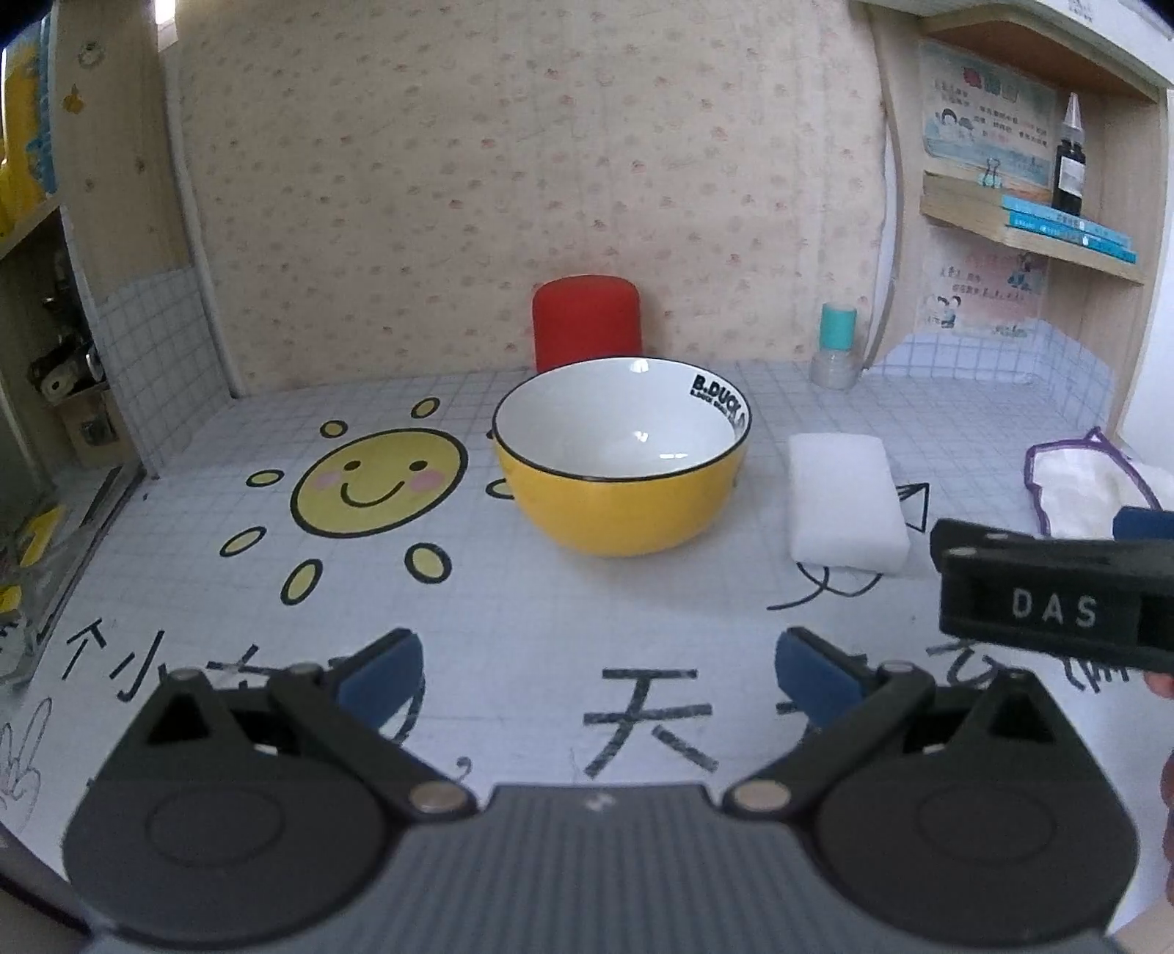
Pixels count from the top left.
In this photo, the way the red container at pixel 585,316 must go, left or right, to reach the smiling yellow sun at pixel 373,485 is left.
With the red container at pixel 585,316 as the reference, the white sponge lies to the right in the picture.
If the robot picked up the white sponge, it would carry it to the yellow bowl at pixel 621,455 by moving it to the left in the frame.
